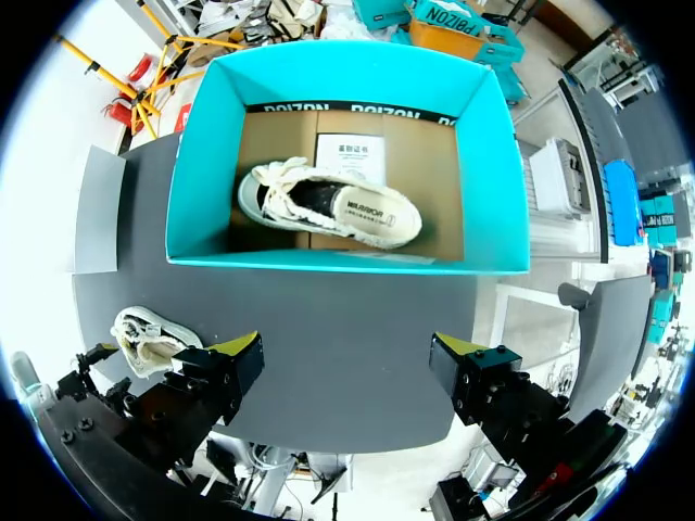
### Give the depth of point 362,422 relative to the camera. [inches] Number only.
13.9

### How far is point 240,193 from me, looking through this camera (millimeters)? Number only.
290

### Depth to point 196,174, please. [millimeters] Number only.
229

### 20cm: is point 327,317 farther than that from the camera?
yes

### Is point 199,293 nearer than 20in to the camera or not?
yes

